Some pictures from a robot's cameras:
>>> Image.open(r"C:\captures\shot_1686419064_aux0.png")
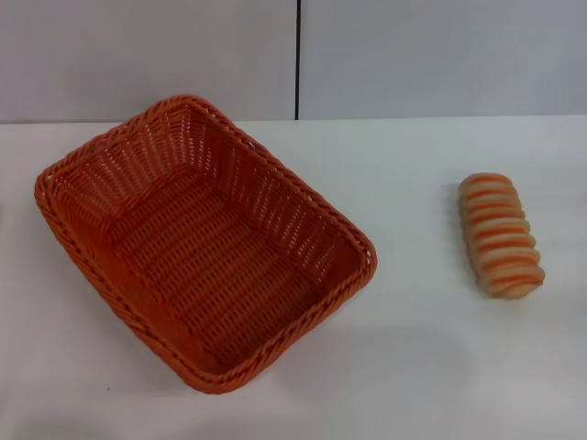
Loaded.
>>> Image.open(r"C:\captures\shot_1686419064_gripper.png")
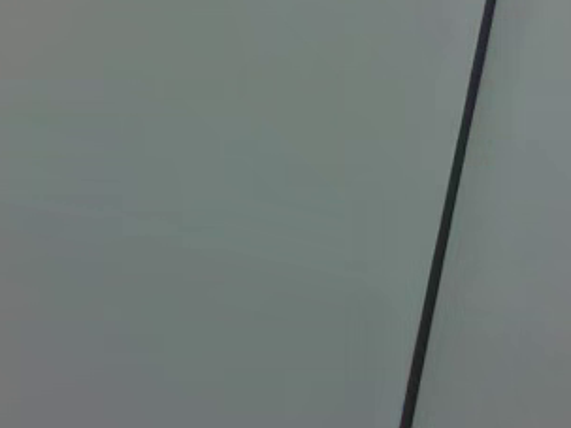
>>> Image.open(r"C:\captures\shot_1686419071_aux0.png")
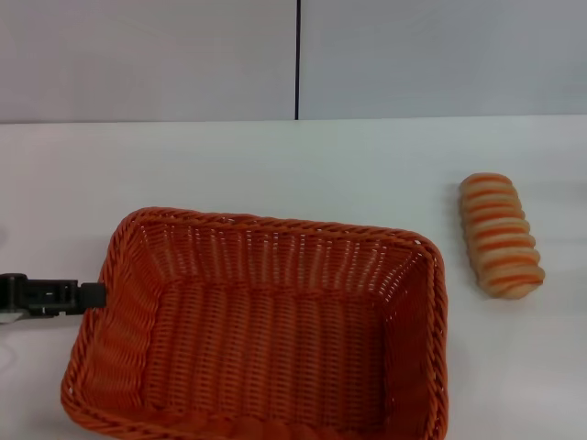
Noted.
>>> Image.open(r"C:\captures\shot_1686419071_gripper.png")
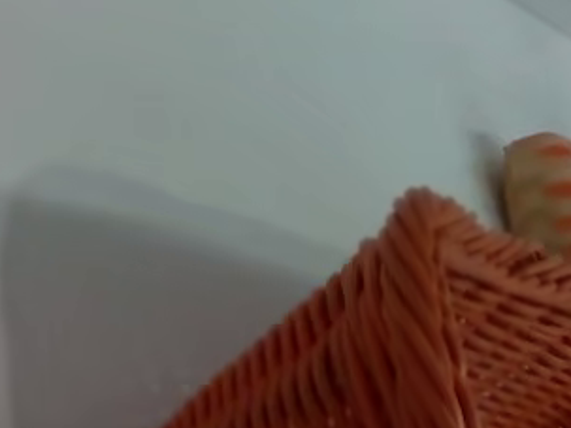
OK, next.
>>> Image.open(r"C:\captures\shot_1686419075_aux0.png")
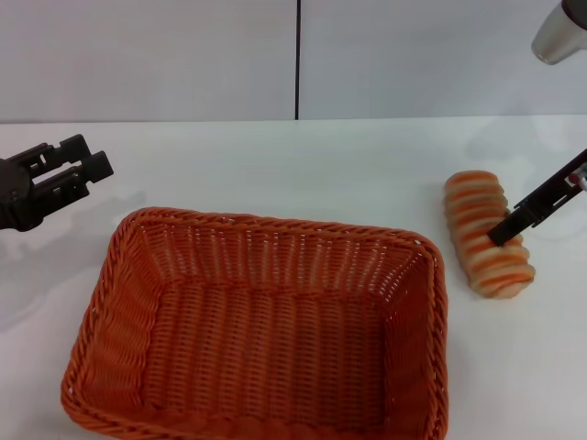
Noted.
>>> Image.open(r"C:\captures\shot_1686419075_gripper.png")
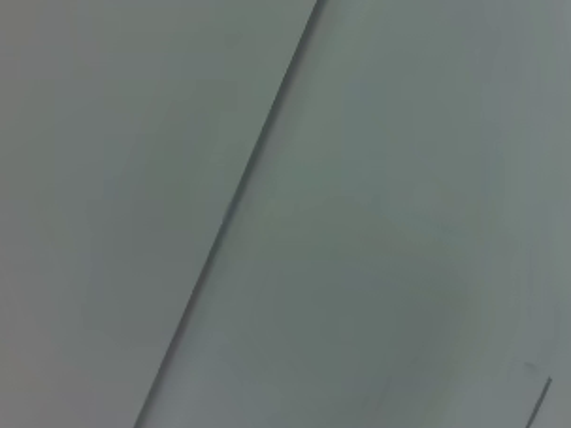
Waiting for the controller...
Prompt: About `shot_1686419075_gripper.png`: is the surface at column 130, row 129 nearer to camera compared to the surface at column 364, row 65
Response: Yep.

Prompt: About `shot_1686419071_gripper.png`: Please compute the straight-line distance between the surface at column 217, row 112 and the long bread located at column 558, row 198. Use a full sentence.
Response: The Euclidean distance from the surface at column 217, row 112 to the long bread located at column 558, row 198 measures 0.242 m.

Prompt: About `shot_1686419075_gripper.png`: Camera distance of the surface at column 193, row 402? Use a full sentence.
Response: Seen from the camera, the surface at column 193, row 402 lies at a depth of 0.459 m.

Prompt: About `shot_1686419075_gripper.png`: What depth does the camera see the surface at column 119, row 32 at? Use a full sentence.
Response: Measured from the camera, the surface at column 119, row 32 is 0.353 m away.

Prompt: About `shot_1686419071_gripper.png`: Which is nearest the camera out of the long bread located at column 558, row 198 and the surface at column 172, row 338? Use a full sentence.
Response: Of the two, the long bread located at column 558, row 198 and the surface at column 172, row 338, the one nearest the camera is the surface at column 172, row 338.

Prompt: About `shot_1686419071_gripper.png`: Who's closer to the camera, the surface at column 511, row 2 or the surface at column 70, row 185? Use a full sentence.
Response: Comparing how far the surface at column 511, row 2 and the surface at column 70, row 185 are from the camera, the nearer is the surface at column 70, row 185.

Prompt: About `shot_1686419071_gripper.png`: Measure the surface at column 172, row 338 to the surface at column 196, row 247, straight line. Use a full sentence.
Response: The surface at column 196, row 247 lies at a distance from the surface at column 172, row 338 of about 0.035 m.

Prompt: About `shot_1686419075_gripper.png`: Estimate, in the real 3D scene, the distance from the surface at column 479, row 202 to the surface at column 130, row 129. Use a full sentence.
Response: A string stretched from the surface at column 479, row 202 to the surface at column 130, row 129 would measure 0.262 m.

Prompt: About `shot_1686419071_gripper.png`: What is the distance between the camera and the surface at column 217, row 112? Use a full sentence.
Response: The camera depth at the surface at column 217, row 112 is 0.371 m.

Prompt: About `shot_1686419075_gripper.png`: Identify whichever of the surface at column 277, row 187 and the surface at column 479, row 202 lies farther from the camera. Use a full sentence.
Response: Measured from the camera, the farther of the surface at column 277, row 187 and the surface at column 479, row 202 is the surface at column 479, row 202.

